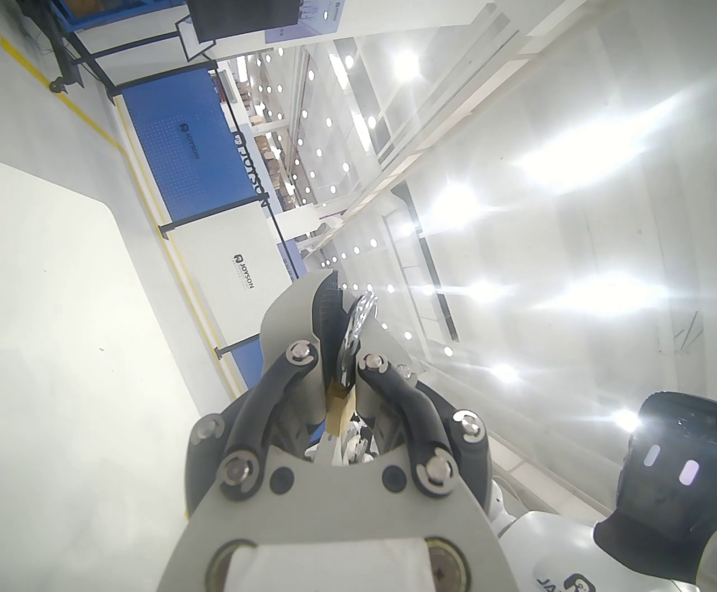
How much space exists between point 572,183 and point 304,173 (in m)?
5.463

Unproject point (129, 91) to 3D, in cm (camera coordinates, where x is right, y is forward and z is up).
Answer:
(-227.3, 255.8, 212.2)

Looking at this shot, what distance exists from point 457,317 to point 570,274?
2177mm

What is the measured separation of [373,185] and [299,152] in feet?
8.123

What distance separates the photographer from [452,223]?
180.10 inches

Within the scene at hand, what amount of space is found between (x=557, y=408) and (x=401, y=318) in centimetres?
354.4

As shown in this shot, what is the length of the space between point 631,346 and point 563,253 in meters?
1.348

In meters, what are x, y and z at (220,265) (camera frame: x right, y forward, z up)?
(-1.385, 2.888, 0.329)

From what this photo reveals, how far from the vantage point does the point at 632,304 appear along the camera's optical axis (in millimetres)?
2818

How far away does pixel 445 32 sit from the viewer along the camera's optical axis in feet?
10.535

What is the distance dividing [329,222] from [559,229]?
470.3 centimetres

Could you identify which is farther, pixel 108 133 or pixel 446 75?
pixel 446 75

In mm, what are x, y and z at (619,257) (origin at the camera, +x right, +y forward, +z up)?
(3013, 2785, 422)

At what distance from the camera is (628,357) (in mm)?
3010

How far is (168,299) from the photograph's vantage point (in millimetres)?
2324

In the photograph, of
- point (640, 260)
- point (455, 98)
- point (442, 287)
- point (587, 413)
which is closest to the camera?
point (640, 260)

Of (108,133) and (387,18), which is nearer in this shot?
(108,133)

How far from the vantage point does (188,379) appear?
208.6cm

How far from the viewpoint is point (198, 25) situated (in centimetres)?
172.1

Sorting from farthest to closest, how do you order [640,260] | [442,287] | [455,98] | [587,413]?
[442,287], [587,413], [455,98], [640,260]

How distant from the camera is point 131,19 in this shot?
1.878 metres

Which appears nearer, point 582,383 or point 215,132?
point 215,132

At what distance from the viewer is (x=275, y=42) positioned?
2.681 metres
